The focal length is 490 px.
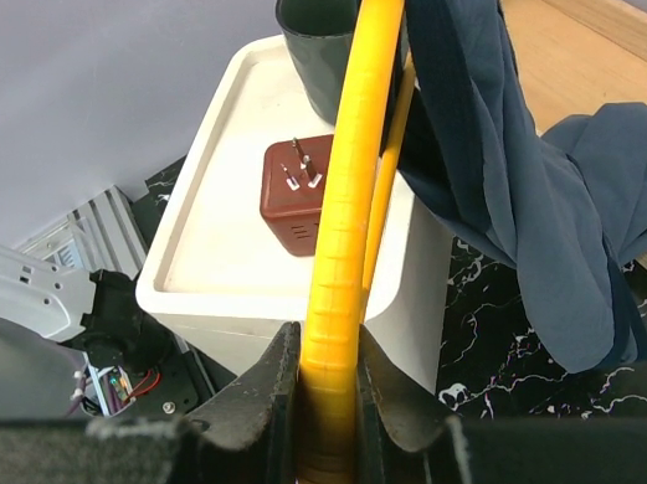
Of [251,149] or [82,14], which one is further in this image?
[82,14]

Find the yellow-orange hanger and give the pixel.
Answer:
(345,252)

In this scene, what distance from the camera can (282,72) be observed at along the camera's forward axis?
443mm

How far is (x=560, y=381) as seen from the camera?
0.47m

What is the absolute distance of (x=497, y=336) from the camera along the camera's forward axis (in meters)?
0.51

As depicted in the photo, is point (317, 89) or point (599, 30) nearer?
point (317, 89)

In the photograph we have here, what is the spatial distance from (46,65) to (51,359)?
381 mm

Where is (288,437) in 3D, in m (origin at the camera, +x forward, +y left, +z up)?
(0.082, 0.006, -0.034)

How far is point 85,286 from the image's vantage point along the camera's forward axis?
47.2 cm

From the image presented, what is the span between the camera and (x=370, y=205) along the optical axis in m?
0.11

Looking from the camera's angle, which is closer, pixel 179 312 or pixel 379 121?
pixel 379 121

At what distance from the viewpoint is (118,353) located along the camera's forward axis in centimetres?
49.6

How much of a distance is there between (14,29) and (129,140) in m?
0.20

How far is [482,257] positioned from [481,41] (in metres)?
0.43

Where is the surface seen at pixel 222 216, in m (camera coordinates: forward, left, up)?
(0.374, 0.077, 0.019)

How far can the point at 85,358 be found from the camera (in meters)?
0.63

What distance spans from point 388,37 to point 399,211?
17.7 centimetres

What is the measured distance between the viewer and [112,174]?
0.77 meters
